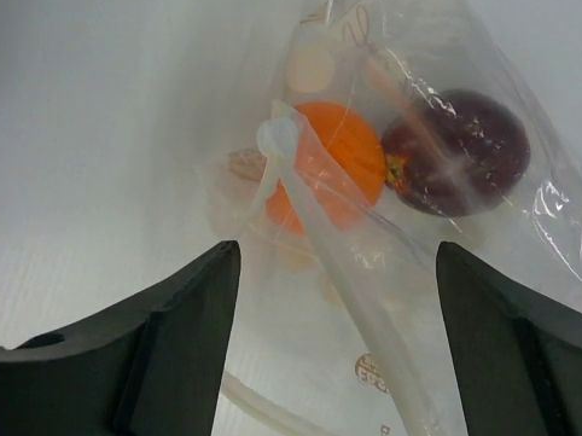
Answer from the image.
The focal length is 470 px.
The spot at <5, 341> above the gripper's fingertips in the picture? No.
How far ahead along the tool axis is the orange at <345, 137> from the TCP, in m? Something like 0.097m.
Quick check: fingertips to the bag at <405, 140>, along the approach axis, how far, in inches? 4.7in forward.
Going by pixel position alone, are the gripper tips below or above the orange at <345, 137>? In the shot, the gripper tips are below the orange at <345, 137>.
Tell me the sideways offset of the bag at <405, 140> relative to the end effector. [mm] Roughly 39mm right.
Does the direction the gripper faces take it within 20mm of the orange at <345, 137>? no
